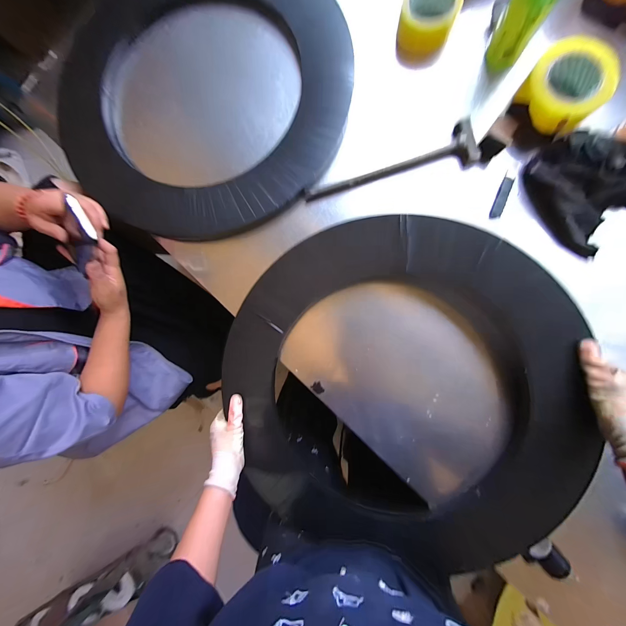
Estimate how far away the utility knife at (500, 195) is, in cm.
44.9
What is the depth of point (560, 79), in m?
0.396
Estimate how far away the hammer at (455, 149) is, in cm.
47.0
